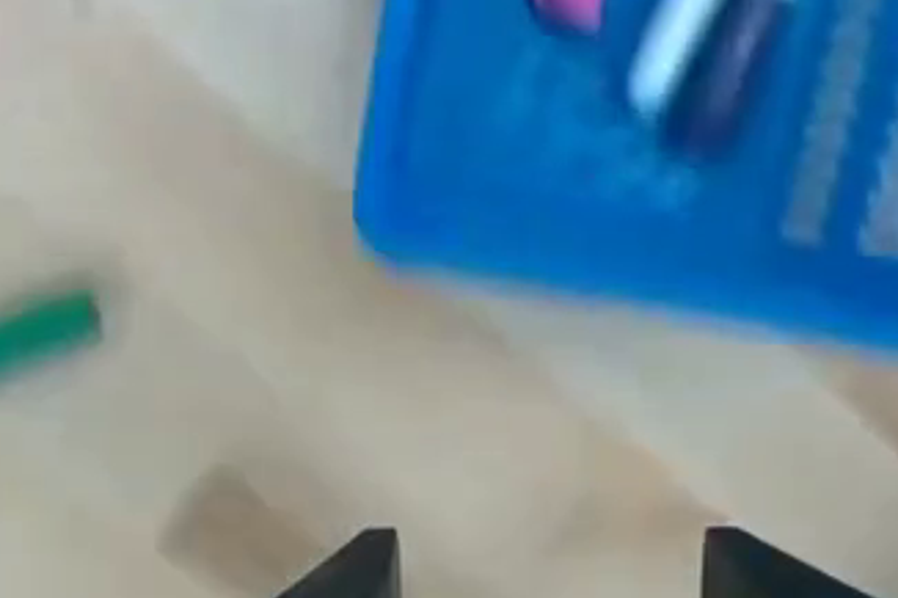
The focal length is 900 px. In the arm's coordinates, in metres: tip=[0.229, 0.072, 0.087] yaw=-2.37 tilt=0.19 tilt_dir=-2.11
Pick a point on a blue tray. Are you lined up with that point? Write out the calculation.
Blue tray: pixel (739, 152)
Where the gripper would land: (433, 348)
Offset right in the image ~ 0.072 m
Offset up in the image ~ 0.043 m
Image right, in the arm's axes = (cos(yaw), sin(yaw)) = (cos(-2.37), sin(-2.37)) = (-0.717, -0.697)
Image up, in the arm's axes = (-sin(yaw), cos(yaw)) = (0.697, -0.717)
Move = offset right * image right + offset up * image up = 0.072 * (-0.717, -0.697) + 0.043 * (0.697, -0.717) = (-0.022, -0.081) m
New position = tip + move = (0.229, 0.072) + (-0.022, -0.081) = (0.207, -0.009) m
Distance to move = sqrt((-0.022)**2 + (-0.081)**2) = 0.084 m
Lined up (within 0.02 m)? 0.084 >= 0.02, so no
